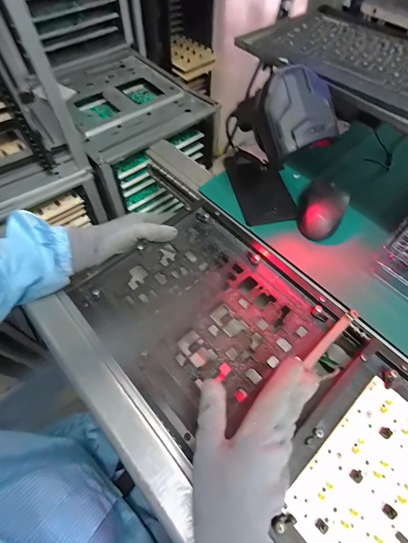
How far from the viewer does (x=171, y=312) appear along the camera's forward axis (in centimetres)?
36.2

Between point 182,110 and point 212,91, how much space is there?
0.463 meters

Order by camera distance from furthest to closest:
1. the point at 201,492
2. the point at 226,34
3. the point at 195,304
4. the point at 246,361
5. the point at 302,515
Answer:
the point at 226,34, the point at 195,304, the point at 246,361, the point at 302,515, the point at 201,492

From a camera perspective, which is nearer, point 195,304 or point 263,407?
point 263,407

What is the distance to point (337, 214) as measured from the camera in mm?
390

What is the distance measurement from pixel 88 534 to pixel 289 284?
0.319 m

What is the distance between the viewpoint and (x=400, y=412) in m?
0.297

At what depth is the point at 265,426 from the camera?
0.229 metres

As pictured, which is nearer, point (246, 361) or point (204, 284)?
point (246, 361)

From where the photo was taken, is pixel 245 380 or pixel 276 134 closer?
pixel 276 134

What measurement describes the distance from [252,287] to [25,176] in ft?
1.435

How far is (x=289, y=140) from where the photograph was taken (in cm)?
28.8

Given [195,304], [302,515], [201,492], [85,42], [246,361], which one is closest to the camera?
[201,492]

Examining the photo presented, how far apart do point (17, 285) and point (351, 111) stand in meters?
0.606

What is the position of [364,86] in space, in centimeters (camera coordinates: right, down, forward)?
(17.2, -19.9, 30.5)

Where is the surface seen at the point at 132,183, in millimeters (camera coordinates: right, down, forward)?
(-164, -200, 649)

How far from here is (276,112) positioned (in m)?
0.282

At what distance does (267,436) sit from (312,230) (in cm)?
26.6

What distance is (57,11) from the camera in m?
0.629

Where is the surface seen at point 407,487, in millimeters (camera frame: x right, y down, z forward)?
(189, 201, 264)

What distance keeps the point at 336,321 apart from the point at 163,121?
0.538m

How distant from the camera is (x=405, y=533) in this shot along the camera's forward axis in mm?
250

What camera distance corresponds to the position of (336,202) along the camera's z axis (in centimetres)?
39.8
